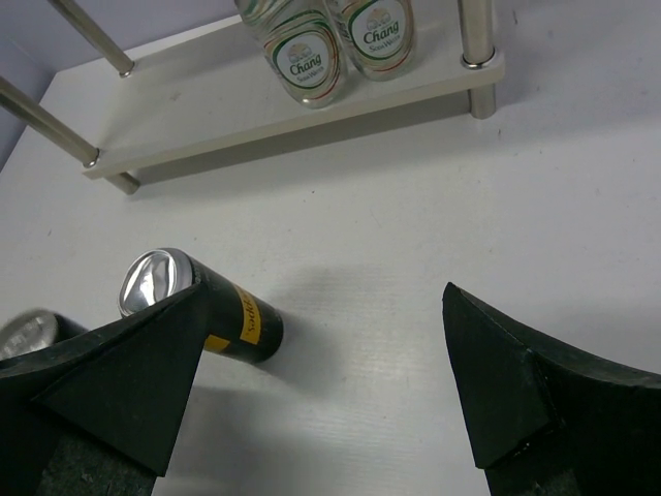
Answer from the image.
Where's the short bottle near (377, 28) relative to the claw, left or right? right
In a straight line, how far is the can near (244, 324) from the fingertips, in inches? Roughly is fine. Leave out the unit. 7
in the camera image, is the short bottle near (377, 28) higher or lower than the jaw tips higher
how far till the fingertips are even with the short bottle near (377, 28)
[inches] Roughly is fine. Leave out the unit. 10
